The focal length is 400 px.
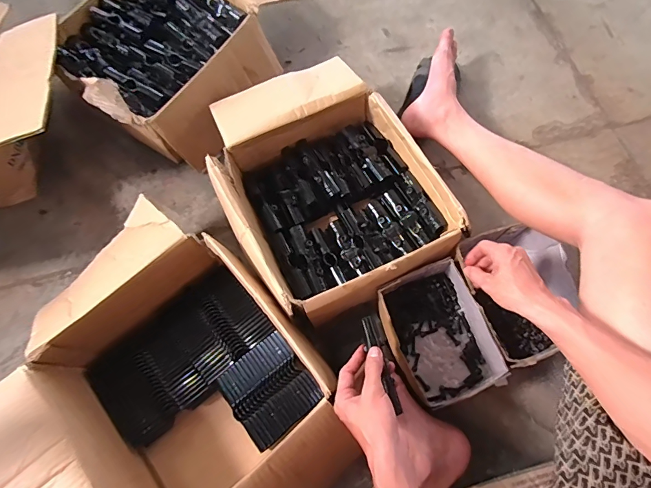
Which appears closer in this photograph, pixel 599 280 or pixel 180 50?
pixel 599 280

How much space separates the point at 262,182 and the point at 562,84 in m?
0.68

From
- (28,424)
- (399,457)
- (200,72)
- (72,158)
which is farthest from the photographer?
(72,158)

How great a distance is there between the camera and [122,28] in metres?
0.81

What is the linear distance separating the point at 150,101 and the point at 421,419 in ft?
2.35

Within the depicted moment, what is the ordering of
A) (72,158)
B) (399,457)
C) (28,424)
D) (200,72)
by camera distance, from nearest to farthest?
(399,457) < (28,424) < (200,72) < (72,158)

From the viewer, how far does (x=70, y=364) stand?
0.65 metres

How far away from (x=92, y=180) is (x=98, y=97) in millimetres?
204

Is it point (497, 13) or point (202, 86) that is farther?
point (497, 13)

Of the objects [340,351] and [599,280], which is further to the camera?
[340,351]

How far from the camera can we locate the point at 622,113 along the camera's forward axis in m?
0.79

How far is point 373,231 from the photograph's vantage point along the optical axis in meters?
0.70

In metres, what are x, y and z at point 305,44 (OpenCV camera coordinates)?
(-0.042, -0.460, 0.930)

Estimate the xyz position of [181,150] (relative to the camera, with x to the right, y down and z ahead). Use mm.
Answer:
(-262, -173, 773)

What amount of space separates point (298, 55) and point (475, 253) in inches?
24.89

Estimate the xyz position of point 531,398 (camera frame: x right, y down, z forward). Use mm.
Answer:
(339, 253, 626)

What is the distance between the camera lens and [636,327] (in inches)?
16.94

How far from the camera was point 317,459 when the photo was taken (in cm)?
54.8

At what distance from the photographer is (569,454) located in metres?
0.42

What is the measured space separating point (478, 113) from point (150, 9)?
2.312 ft

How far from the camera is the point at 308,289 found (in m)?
0.65

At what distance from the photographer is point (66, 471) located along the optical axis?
532mm

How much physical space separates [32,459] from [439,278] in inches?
23.80
